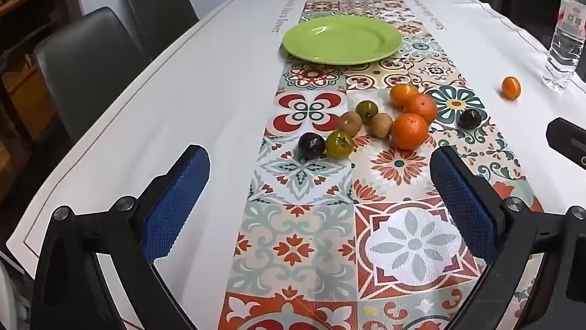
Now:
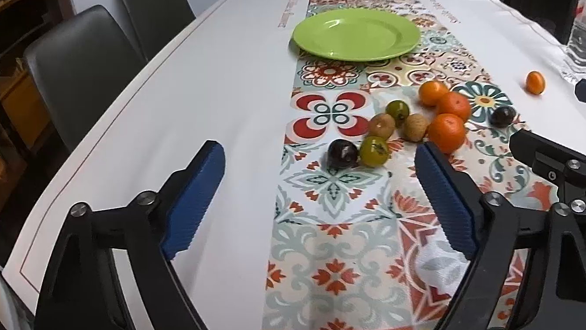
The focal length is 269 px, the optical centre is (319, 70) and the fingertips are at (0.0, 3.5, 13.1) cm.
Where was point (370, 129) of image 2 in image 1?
[338, 125]
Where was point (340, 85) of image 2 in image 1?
[320, 86]
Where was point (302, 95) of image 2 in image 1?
[284, 95]
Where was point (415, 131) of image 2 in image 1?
[380, 128]
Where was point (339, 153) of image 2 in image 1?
[307, 145]
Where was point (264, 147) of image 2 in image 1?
[246, 139]
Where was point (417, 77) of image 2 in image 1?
[393, 80]
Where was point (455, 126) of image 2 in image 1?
[416, 125]
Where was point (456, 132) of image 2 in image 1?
[417, 131]
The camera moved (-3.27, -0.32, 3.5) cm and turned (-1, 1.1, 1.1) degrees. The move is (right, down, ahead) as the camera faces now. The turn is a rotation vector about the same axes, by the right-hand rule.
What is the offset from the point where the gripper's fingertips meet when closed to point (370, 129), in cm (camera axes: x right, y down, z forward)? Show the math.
Same point in image 1: (338, 125)
Lens distortion: small
Without the rotation = (338, 125) rotated by (1, -1.1, -1.1) degrees = (334, 120)
Shift in x = 334 - 370 = -36 px
Pixels from centre = 334 - 319 = 15 px
Depth = (focal length · move right - pixels from centre · move ahead) / shift = (269 · (-3.27) - 15 · 3.5) / (-36) = (-879.63 - 52.5) / (-36) = -932.13 / (-36) = 25.9 cm
Right of the camera = (x - centre x) · depth / focal length = (370 - 319) · 25.9 / 269 = 4.9 cm
Down from the camera = (y - centre y) · depth / focal length = (129 - 70) · 25.9 / 269 = 5.7 cm
Offset = (right, down, depth) - fingertips = (4.9, 5.7, 25.9) - (0.0, 3.5, 13.1) = (4.9, 2.2, 12.8) cm
Would the fingertips close on that exact spot? no
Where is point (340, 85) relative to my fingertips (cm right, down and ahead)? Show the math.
Same point in image 1: (320, 86)
Lens distortion: small
Without the rotation = (320, 86) rotated by (1, -1.1, -1.1) degrees = (315, 81)
Shift in x = 315 - 340 = -25 px
Pixels from centre = 315 - 319 = -4 px
Depth = (focal length · move right - pixels from centre · move ahead) / shift = (269 · (-3.27) - (-4) · 3.5) / (-25) = (-879.63 - (-14)) / (-25) = -865.63 / (-25) = 34.6 cm
Right of the camera = (x - centre x) · depth / focal length = (340 - 319) · 34.6 / 269 = 2.7 cm
Down from the camera = (y - centre y) · depth / focal length = (85 - 70) · 34.6 / 269 = 1.9 cm
Offset = (right, down, depth) - fingertips = (2.7, 1.9, 34.6) - (0.0, 3.5, 13.1) = (2.7, -1.6, 21.5) cm
Would the fingertips close on that exact spot? no
